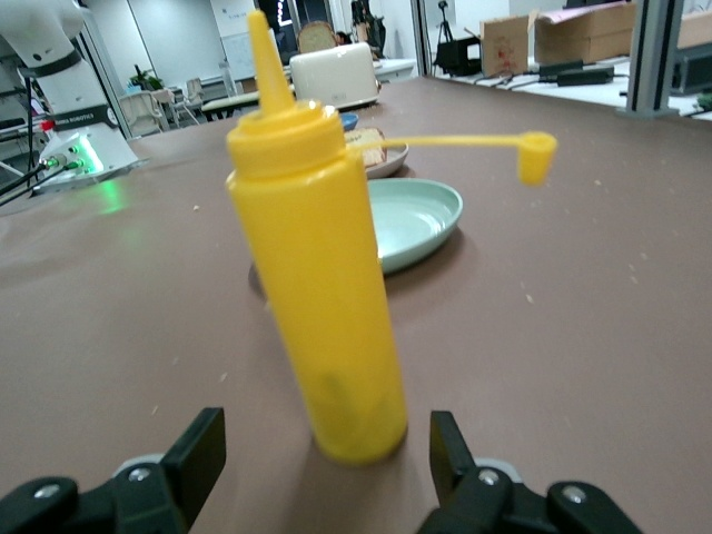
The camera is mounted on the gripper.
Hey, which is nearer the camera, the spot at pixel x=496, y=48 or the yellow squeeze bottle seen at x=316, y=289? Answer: yellow squeeze bottle seen at x=316, y=289
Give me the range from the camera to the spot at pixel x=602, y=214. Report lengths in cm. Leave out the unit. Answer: 37.0
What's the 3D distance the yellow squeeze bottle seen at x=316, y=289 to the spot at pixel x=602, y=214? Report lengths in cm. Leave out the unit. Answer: 32.4
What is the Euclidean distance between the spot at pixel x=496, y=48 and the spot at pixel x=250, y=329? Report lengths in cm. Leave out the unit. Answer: 131.8
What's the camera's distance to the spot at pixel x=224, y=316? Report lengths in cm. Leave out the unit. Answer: 33.6
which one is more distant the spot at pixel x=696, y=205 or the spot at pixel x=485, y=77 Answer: spot at pixel x=485, y=77
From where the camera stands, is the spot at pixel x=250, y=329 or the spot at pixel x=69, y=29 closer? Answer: spot at pixel x=250, y=329
